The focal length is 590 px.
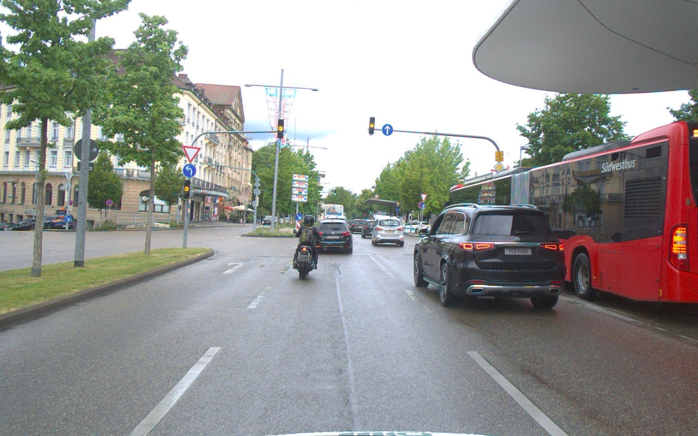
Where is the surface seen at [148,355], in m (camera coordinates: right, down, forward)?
(-2.24, 1.47, 6.40)

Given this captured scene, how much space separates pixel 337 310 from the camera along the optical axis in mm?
9893

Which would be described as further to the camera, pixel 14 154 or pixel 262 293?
pixel 14 154

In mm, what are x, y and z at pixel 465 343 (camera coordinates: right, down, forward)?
(1371, 1520, 7252)

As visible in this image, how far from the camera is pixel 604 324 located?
8.90 metres

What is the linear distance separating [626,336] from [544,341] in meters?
1.29

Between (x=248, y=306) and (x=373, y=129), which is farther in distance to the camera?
(x=373, y=129)

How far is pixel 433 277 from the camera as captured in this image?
12.6 m

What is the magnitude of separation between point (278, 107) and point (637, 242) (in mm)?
42899

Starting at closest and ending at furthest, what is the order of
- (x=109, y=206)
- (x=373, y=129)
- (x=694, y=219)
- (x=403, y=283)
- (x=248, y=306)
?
(x=694, y=219), (x=248, y=306), (x=403, y=283), (x=373, y=129), (x=109, y=206)

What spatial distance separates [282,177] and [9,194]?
47.6 metres

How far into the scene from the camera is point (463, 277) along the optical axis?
9.51 m

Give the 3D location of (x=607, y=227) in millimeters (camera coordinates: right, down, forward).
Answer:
(4851, 249, 11265)

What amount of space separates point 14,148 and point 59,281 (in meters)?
77.6

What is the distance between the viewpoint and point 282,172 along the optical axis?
173ft

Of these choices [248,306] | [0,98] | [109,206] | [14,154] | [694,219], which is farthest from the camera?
[14,154]

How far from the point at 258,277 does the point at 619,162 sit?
8859mm

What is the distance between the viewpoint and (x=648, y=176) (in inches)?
383

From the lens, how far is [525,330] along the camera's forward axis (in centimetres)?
832

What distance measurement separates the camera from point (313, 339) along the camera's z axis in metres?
7.44

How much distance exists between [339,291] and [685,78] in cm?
1828

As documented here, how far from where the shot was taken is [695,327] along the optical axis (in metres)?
8.70

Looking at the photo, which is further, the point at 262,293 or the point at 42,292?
the point at 262,293
